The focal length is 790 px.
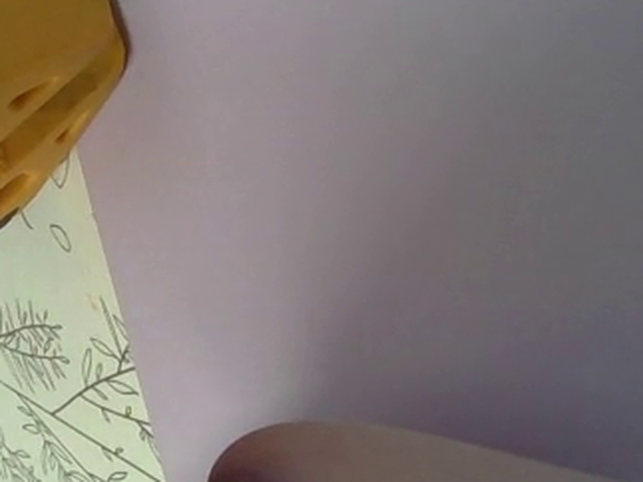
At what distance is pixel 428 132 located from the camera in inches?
2.91

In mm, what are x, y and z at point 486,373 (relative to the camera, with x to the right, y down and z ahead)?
(16, 13, 78)

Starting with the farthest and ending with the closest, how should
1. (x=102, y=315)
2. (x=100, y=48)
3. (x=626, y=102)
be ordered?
(x=102, y=315)
(x=100, y=48)
(x=626, y=102)

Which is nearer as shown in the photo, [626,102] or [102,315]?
[626,102]

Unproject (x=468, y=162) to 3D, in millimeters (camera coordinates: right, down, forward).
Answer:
(13, -7, 72)

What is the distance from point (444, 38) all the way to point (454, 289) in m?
0.024

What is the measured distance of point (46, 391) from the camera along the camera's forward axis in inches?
5.94

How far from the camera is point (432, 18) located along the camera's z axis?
0.230 feet

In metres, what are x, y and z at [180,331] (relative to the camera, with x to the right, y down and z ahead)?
(-0.020, 0.013, 0.112)

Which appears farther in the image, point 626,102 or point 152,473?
point 152,473

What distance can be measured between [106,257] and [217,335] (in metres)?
0.026

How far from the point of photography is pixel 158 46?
96 millimetres

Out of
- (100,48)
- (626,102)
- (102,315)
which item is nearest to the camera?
(626,102)

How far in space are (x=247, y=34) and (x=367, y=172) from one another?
0.021 m

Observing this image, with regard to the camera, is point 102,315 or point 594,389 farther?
point 102,315

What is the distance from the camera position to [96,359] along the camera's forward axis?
0.432ft

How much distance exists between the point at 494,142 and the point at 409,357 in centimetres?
2.6

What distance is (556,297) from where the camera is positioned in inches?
2.79

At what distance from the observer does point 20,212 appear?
13.4 centimetres

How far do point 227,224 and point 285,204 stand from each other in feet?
0.036

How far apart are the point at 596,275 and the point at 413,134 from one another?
20mm

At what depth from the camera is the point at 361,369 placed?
0.089 meters

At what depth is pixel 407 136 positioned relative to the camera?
7.6 centimetres
